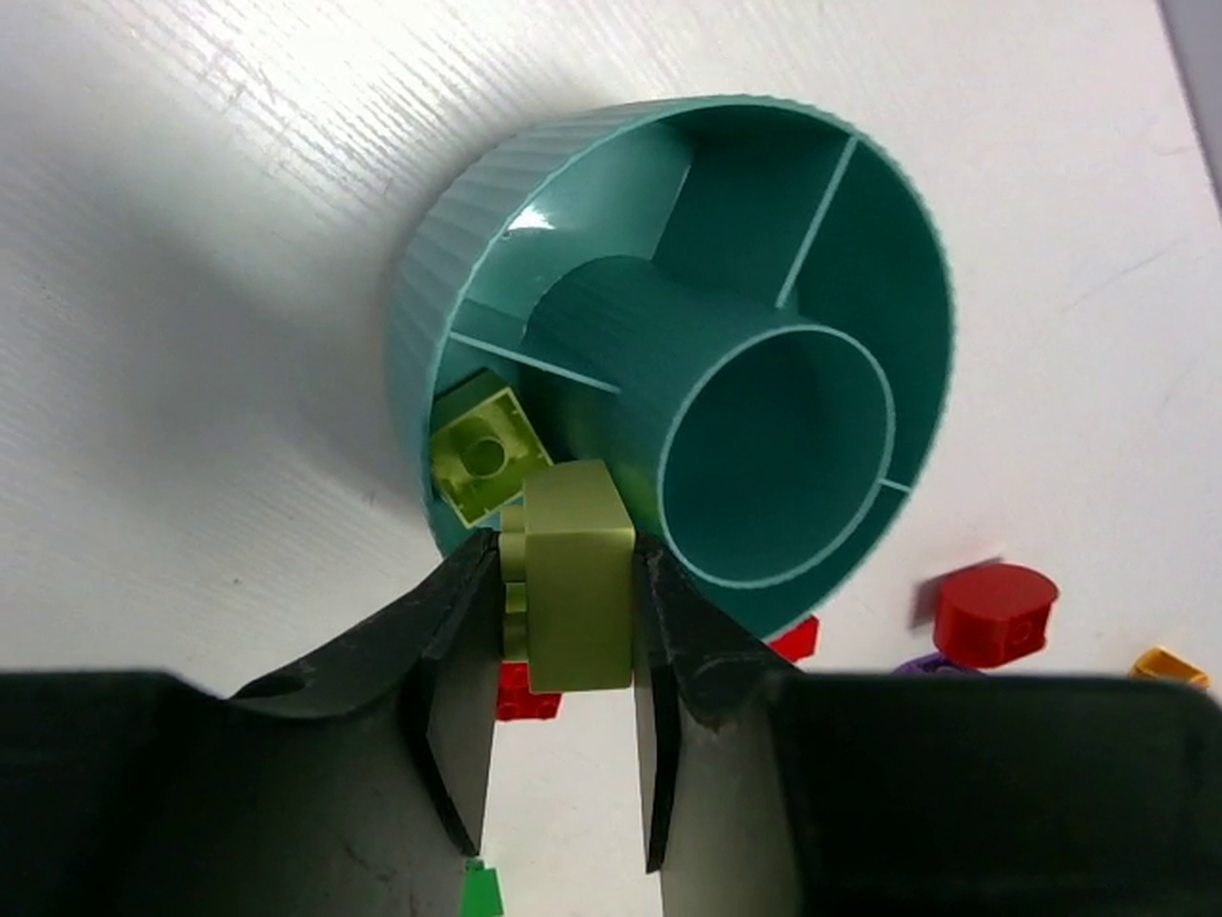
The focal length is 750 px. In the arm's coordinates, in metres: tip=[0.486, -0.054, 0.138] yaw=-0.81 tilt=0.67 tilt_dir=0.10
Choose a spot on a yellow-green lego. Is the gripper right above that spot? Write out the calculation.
Yellow-green lego: pixel (485, 447)
Spot straight below the gripper: (569, 549)
Error right in the image ≈ 0.004 m
Error up in the image ≈ -0.001 m
Image right, in the arm's axes = (cos(yaw), sin(yaw)) = (cos(-0.81), sin(-0.81)) = (0.689, -0.724)
Image up, in the arm's axes = (-sin(yaw), cos(yaw)) = (0.724, 0.689)
Move = error right × image right + error up × image up = 0.004 × (0.689, -0.724) + (-0.001) × (0.724, 0.689) = (0.002, -0.004) m
Target = tip + move = (0.486, -0.054) + (0.002, -0.004) = (0.488, -0.058) m
Distance to move = √(0.002² + (-0.004)²) = 0.004 m
Lined up (within 0.02 m)? 0.004 < 0.02, so yes
